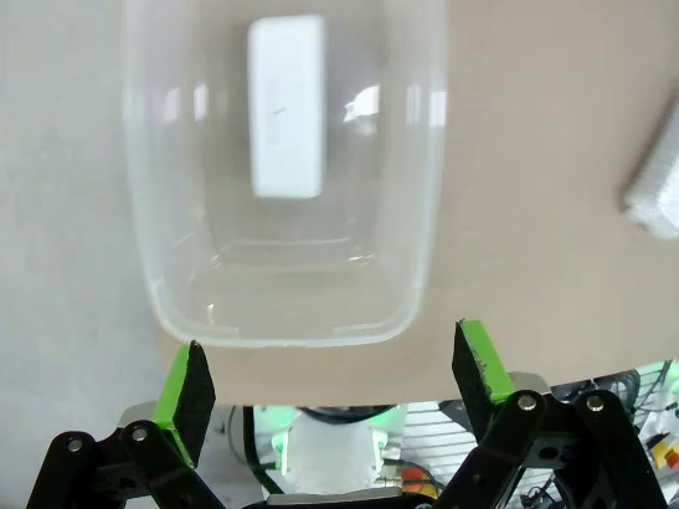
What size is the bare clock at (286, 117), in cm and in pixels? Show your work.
True span ≈ 13.7 cm
Opposite edges: (286, 16), (286, 198)
Span in pixels = 198 - 16 = 182 px
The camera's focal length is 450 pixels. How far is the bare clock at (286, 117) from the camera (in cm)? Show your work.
Depth = focal length · true span / span in pixels = 450 · 13.7 / 182 = 33.9 cm
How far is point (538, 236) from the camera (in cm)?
42.2
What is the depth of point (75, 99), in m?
0.506
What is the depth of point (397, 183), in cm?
38.2
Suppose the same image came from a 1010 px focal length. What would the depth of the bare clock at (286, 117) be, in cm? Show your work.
Depth = focal length · true span / span in pixels = 1010 · 13.7 / 182 = 76.0 cm
